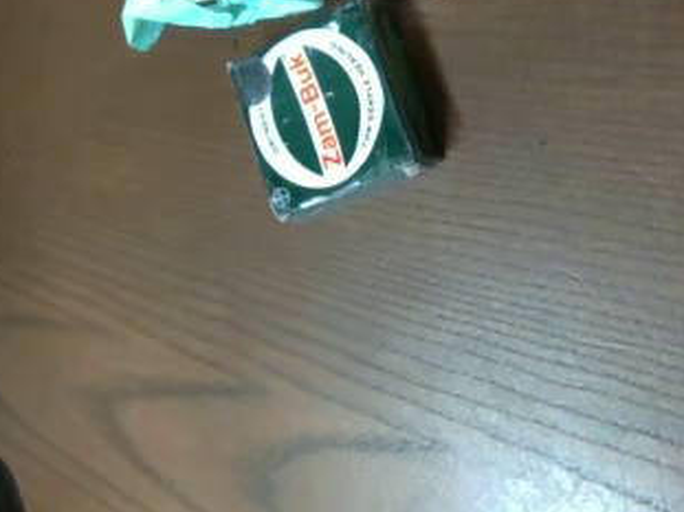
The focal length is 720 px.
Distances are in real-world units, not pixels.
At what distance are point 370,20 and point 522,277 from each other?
0.10 m

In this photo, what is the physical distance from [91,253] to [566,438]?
23.5 cm

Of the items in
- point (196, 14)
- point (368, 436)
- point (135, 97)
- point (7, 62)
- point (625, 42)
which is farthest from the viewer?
point (7, 62)

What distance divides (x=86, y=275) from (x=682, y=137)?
274 millimetres

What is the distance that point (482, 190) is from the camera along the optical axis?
250 mm

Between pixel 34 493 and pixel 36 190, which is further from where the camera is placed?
pixel 34 493

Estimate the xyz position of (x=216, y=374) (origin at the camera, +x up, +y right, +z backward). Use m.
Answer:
(-0.053, -0.056, -0.324)

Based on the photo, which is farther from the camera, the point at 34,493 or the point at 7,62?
the point at 34,493

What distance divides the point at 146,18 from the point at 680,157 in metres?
0.20

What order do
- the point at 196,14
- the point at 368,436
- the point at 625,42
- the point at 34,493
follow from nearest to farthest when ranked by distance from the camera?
1. the point at 625,42
2. the point at 196,14
3. the point at 368,436
4. the point at 34,493

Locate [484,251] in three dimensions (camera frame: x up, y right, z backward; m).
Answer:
(0.002, 0.051, -0.253)

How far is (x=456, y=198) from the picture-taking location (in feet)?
0.84

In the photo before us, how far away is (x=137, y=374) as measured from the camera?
1.143 feet

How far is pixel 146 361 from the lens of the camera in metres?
0.34

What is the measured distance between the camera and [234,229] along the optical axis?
307 mm

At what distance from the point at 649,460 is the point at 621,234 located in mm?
76

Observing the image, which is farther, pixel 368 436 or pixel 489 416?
pixel 368 436

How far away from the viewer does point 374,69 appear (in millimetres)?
238

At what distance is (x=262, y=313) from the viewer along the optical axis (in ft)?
1.00

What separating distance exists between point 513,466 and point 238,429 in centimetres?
12.5

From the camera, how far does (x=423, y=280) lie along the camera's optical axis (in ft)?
0.88

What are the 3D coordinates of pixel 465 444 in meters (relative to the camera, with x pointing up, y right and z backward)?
(-0.071, 0.046, -0.267)

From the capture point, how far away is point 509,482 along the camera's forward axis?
261 millimetres
